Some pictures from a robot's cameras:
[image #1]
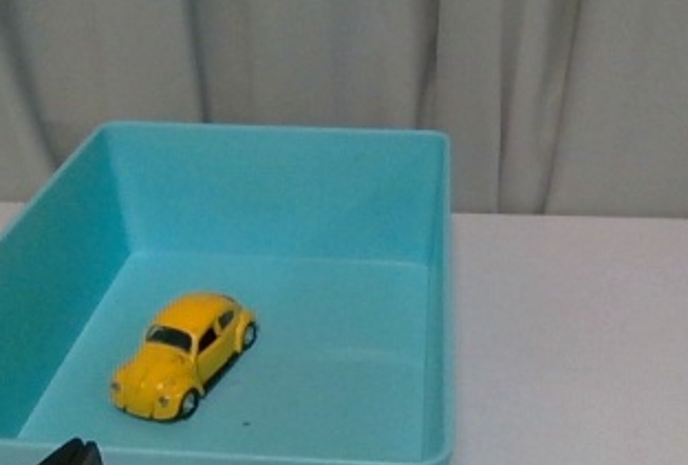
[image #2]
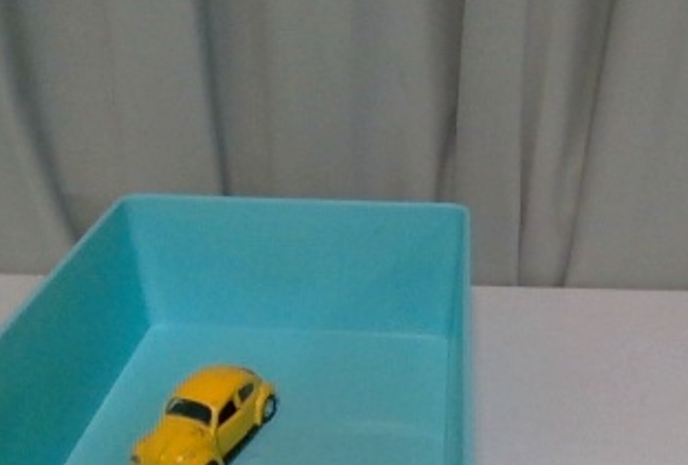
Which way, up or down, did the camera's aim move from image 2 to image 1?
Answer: down
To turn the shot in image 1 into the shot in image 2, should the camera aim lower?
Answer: no
